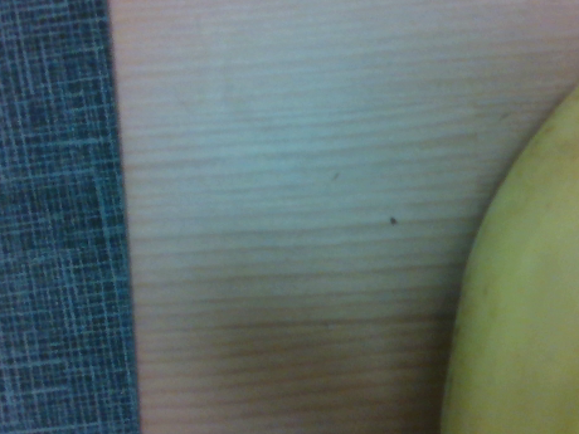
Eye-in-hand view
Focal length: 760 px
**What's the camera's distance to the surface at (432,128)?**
4.9 inches

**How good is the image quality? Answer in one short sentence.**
The image is dim, grainy and slightly soft.

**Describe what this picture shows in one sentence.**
A pale wood-grain surface fills the middle, with a dark blue-teal woven-looking material along the left and a smooth, curved yellow object, possibly a banana, at the right edge.

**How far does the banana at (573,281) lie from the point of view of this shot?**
3.9 inches

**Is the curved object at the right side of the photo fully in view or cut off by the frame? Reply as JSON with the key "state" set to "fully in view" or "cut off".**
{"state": "cut off"}

